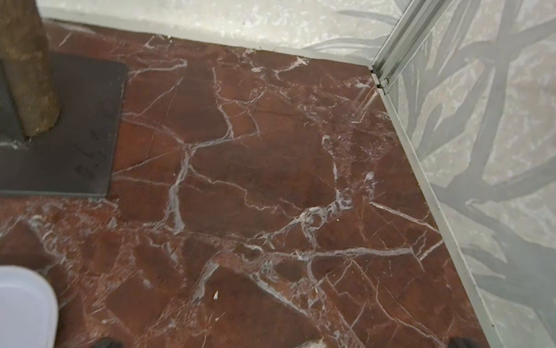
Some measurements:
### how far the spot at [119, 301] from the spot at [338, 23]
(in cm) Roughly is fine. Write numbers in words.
Forty-two centimetres

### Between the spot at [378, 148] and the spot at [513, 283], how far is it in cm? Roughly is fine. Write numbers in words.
Twenty centimetres

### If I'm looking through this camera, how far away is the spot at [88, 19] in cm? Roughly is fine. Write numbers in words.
Thirty-nine centimetres

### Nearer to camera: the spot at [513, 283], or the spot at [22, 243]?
The spot at [22, 243]

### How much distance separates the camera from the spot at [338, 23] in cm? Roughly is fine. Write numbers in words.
Forty-eight centimetres

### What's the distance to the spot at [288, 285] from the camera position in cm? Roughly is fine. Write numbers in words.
Twenty-nine centimetres

